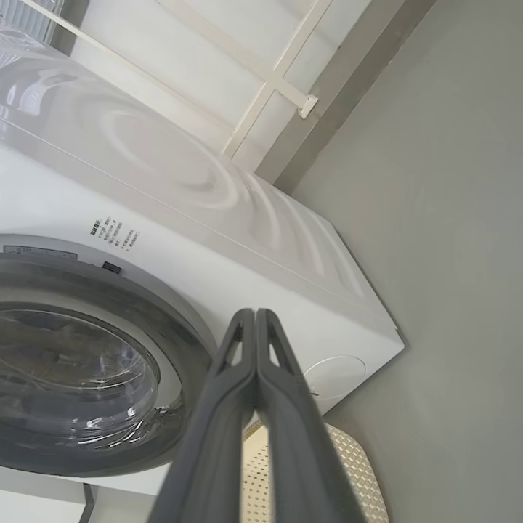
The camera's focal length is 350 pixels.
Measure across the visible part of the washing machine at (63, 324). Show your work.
True size ≈ 63.3 cm
Endpoints: (36, 471), (109, 83)
Apparent size = sqrt((109 - 36)^2 + (471 - 83)^2) = 395 px
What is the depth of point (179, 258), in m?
0.391
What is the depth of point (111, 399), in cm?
57.3
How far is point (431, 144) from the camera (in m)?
0.678
